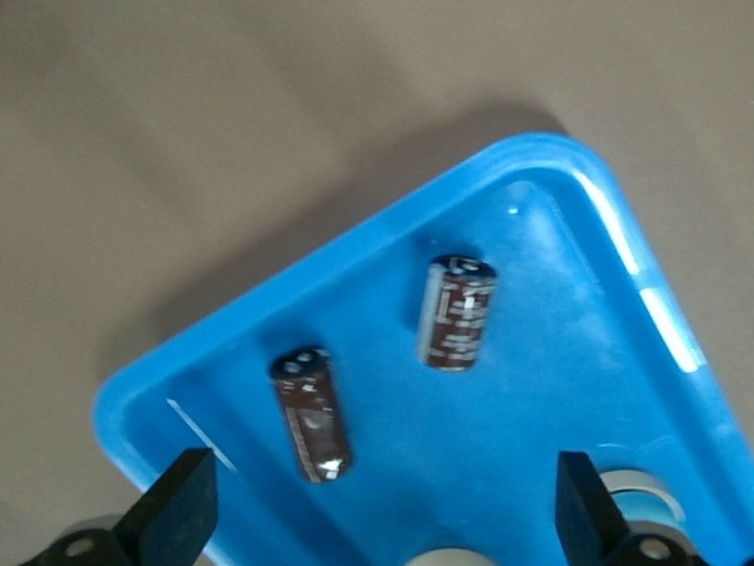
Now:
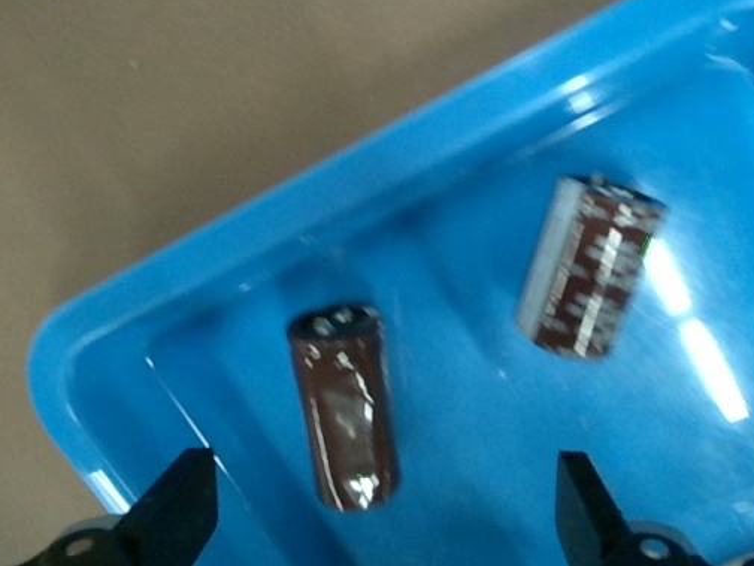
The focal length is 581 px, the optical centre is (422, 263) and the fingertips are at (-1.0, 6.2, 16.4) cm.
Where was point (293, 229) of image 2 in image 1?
[266, 314]
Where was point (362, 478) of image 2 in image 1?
[329, 460]
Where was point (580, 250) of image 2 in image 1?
[447, 309]
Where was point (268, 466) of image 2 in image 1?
[263, 461]
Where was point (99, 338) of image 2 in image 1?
[138, 395]
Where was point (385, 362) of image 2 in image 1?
[336, 384]
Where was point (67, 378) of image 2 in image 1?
[119, 423]
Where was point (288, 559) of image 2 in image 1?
[284, 521]
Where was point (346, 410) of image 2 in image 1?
[313, 419]
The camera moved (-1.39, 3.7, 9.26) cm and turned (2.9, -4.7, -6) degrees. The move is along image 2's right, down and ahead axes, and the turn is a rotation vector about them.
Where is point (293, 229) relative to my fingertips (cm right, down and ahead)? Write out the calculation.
Same point in image 1: (266, 314)
Lens distortion: small
Without the rotation = (266, 314) rotated by (-2.9, 4.7, 6) degrees = (309, 329)
Parallax in y = 329 - 229 = 100 px
Pixels from centre = 329 - 263 = 66 px
Depth = (focal length * move down - pixels from centre * move ahead) / parallax = (581 * 3.7 - 66 * 9.26) / 100 = (2149.7 - 611.16) / 100 = 1538.54 / 100 = 15.4 cm
Right of the camera = (x - centre x) * depth / focal length = (293 - 422) * 15.4 / 581 = -3.4 cm
Down from the camera = (y - centre y) * depth / focal length = (229 - 263) * 15.4 / 581 = -0.9 cm
From the fingertips = (right, down, depth) - fingertips = (-3.4, -0.9, 15.4) - (-1.0, 6.2, 16.4) = (-2.4, -7.1, -1.0) cm
Between the fingers? no
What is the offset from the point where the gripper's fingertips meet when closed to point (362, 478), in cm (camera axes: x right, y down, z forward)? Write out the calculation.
Same point in image 1: (329, 460)
Lens distortion: small
Without the rotation = (329, 460) rotated by (-2.9, 4.7, 6) degrees = (354, 482)
Parallax in x = 354 - 362 = -8 px, too small to triangulate
Depth by eye: about 18.2 cm
Right of the camera = (x - centre x) * depth / focal length = (362 - 422) * 18.2 / 581 = -1.9 cm
Down from the camera = (y - centre y) * depth / focal length = (478 - 263) * 18.2 / 581 = 6.7 cm
From the fingertips = (right, down, depth) - fingertips = (-1.9, 6.7, 18.2) - (-1.0, 6.2, 16.4) = (-0.9, 0.5, 1.8) cm
Between the fingers? no
